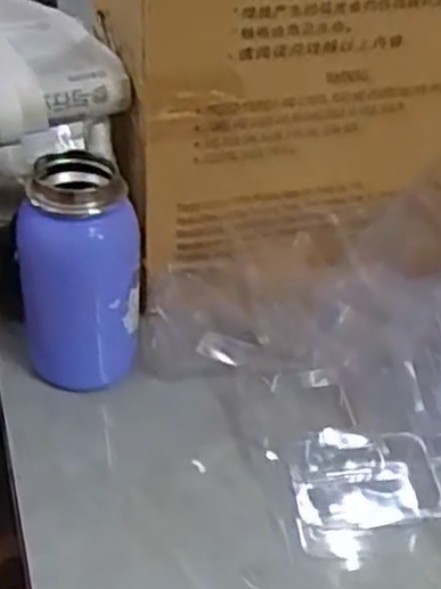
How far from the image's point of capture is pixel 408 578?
47.3 centimetres

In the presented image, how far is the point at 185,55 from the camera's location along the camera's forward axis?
54.9 centimetres

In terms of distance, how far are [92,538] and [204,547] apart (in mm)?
66

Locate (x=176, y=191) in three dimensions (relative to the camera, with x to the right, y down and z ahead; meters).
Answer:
(-0.030, -0.067, 0.603)

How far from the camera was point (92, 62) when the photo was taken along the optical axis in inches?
23.17

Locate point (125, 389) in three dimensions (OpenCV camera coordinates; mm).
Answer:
(-64, 65, 581)

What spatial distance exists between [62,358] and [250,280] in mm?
153

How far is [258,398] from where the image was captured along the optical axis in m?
0.568

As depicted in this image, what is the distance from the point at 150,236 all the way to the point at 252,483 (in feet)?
0.644

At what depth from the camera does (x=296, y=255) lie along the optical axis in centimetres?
66.5

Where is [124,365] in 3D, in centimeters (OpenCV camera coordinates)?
(-6.5, 4.8, 58.0)

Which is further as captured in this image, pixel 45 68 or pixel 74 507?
pixel 45 68

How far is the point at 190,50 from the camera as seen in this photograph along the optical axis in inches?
21.61

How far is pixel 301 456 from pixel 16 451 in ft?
0.588

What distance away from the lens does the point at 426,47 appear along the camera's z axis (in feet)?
2.007

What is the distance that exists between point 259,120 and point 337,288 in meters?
0.126

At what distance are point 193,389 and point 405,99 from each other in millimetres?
250

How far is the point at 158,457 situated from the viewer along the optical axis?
539 millimetres

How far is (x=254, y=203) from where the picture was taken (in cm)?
63.3
